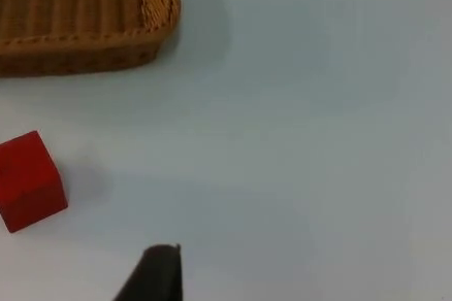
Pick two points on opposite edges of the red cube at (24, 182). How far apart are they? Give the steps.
Real size ≈ 6.5 cm
Endpoints: (7, 142), (40, 218)
Size in pixels = √((40 - 7)² + (218 - 142)²) = 83 px
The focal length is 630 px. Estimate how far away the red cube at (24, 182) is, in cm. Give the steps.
Distance from the camera = focal length × real size / size in pixels = 630 × 6.5 / 83 = 49.3 cm
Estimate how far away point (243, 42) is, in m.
0.632
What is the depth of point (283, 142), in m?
0.555
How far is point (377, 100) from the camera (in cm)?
58.9
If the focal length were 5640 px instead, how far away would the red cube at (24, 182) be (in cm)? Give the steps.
Distance from the camera = focal length × real size / size in pixels = 5640 × 6.5 / 83 = 441.7 cm
